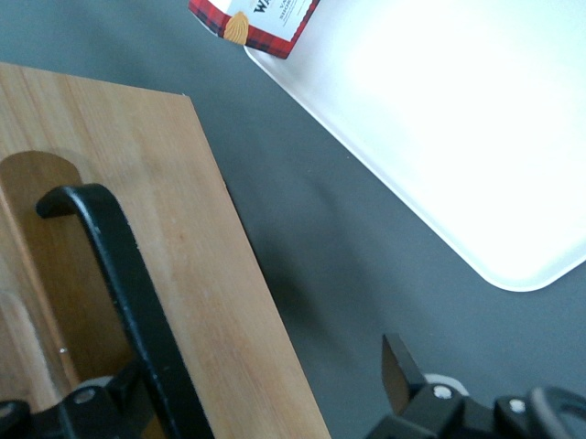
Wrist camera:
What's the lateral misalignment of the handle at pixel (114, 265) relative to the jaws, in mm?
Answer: Left 48mm
